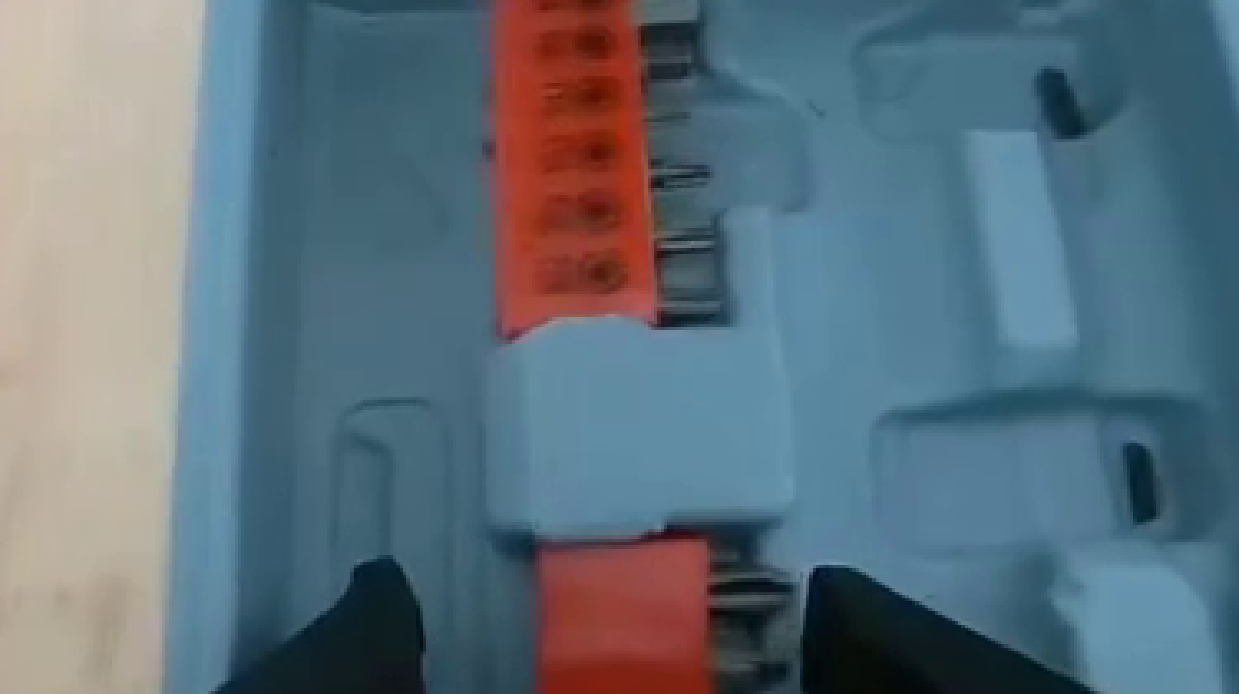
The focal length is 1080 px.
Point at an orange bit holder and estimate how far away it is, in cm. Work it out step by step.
Position in the image: (589, 110)
Opposite edges: (489, 148), (644, 141)
Size in pixels = sqrt((644 - 489)^2 + (148 - 141)^2) = 155 px
Actual size: about 1.7 cm
Distance from the camera = focal length * actual size / size in pixels = 1080 * 1.7 / 155 = 11.8 cm
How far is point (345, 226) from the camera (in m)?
0.129
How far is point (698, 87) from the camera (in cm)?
12.9
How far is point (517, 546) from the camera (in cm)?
10.4
